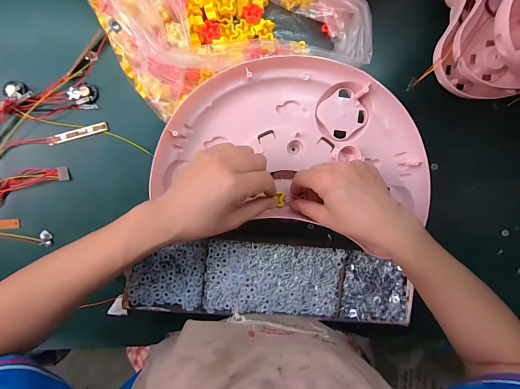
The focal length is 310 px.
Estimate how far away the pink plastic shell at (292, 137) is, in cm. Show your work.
Edge pixels: (154, 151), (430, 177)
Real span: about 35.0 cm
Span in pixels = sqrt((430 - 154)^2 + (177 - 151)^2) = 277 px
Distance = focal length * real span / span in pixels = 310 * 35.0 / 277 = 39.2 cm
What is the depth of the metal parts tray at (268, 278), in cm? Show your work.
Edge pixels: (128, 274), (414, 289)
Real span: about 38.8 cm
Span in pixels = sqrt((414 - 128)^2 + (289 - 274)^2) = 286 px
Distance = focal length * real span / span in pixels = 310 * 38.8 / 286 = 42.1 cm
